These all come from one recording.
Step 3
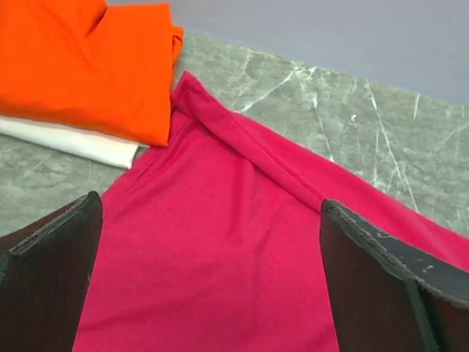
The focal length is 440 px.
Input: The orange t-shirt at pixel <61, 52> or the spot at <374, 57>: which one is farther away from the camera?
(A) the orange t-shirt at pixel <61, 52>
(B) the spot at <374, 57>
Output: (B) the spot at <374, 57>
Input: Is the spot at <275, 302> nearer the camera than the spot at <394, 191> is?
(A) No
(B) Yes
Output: (B) Yes
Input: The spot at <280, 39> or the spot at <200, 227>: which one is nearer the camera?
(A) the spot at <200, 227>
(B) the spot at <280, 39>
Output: (A) the spot at <200, 227>
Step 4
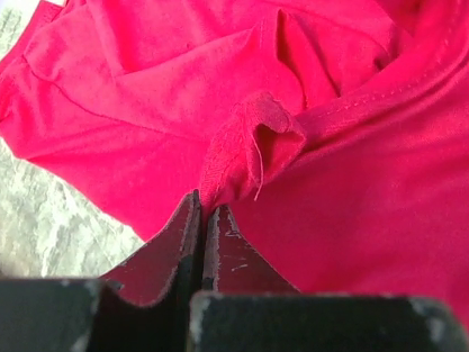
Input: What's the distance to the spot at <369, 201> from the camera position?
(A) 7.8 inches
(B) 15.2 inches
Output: (A) 7.8 inches
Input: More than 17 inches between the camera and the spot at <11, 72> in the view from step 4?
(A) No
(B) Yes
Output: (A) No
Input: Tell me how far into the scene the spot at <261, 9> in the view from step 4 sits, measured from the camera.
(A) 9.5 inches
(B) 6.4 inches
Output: (A) 9.5 inches
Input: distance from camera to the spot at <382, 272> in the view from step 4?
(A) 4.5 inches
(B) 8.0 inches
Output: (B) 8.0 inches
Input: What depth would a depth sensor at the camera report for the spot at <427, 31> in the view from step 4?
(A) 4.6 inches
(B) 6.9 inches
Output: (B) 6.9 inches
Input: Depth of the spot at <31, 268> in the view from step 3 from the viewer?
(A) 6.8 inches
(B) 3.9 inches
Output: (B) 3.9 inches
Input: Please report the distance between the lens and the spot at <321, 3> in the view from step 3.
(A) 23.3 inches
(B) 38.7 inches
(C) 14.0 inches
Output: (A) 23.3 inches
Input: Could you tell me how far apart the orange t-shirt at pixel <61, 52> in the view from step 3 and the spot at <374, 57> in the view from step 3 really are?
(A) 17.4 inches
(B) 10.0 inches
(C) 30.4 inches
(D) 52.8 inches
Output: (A) 17.4 inches
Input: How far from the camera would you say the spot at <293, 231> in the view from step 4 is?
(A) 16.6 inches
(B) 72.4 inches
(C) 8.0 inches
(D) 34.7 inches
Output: (C) 8.0 inches
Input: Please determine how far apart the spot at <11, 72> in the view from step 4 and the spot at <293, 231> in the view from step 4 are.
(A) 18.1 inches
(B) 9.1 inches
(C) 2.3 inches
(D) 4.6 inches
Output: (B) 9.1 inches
